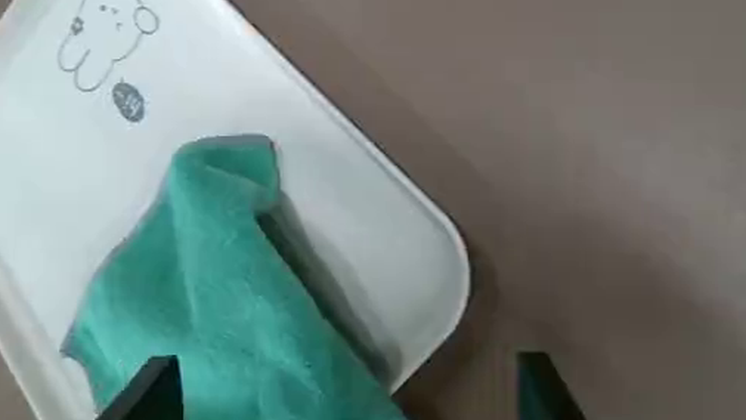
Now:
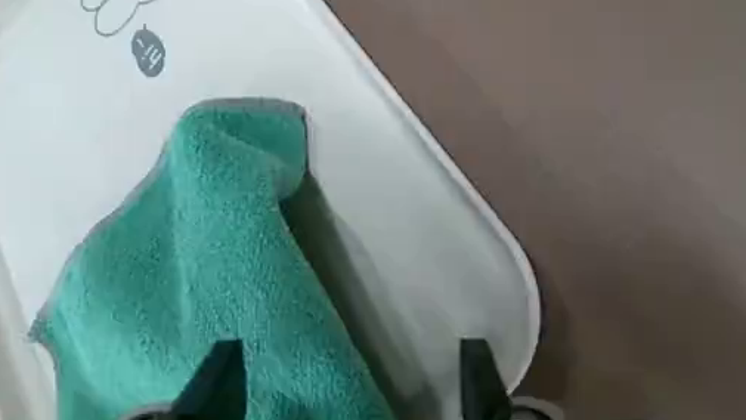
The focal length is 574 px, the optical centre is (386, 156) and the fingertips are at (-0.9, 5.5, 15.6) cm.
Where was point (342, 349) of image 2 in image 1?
[317, 323]
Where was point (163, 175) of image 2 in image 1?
[163, 206]
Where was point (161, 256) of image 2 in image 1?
[170, 269]
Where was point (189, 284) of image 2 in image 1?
[195, 288]
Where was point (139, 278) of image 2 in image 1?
[154, 288]
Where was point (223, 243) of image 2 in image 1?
[218, 254]
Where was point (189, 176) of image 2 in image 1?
[185, 204]
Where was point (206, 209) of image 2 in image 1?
[201, 228]
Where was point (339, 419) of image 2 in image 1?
[319, 374]
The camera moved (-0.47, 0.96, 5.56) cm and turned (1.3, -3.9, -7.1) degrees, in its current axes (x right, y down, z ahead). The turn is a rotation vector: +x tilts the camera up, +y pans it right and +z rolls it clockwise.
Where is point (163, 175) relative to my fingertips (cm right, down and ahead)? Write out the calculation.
In image 1: (163, 206)
Lens distortion: small
With the camera's turn undone = (163, 206) rotated by (-1.3, 3.9, 7.1) degrees = (201, 193)
Disparity in x = 201 - 163 = 38 px
Pixels from centre = 201 - 386 = -185 px
Depth = (focal length * move right - pixels from centre * move ahead) / disparity = (574 * (-0.47) - (-185) * 5.56) / 38 = (-269.78 - (-1028.6)) / 38 = 758.82 / 38 = 20.0 cm
Right of the camera = (x - centre x) * depth / focal length = (163 - 386) * 20.0 / 574 = -7.8 cm
Down from the camera = (y - centre y) * depth / focal length = (175 - 156) * 20.0 / 574 = 0.7 cm
Offset = (right, down, depth) - fingertips = (-7.8, 0.7, 20.0) - (-0.9, 5.5, 15.6) = (-6.9, -4.8, 4.4) cm
Would closing now pinch that exact spot? no
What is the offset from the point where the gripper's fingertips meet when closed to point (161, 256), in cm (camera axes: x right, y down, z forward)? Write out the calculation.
In image 1: (170, 269)
Lens distortion: small
With the camera's turn undone = (170, 269) rotated by (-1.3, 3.9, 7.1) degrees = (200, 255)
Disparity in x = 200 - 161 = 39 px
Pixels from centre = 200 - 386 = -186 px
Depth = (focal length * move right - pixels from centre * move ahead) / disparity = (574 * (-0.47) - (-186) * 5.56) / 39 = (-269.78 - (-1034.16)) / 39 = 764.38 / 39 = 19.6 cm
Right of the camera = (x - centre x) * depth / focal length = (161 - 386) * 19.6 / 574 = -7.7 cm
Down from the camera = (y - centre y) * depth / focal length = (256 - 156) * 19.6 / 574 = 3.4 cm
Offset = (right, down, depth) - fingertips = (-7.7, 3.4, 19.6) - (-0.9, 5.5, 15.6) = (-6.8, -2.1, 4.0) cm
Would closing now pinch that exact spot? no
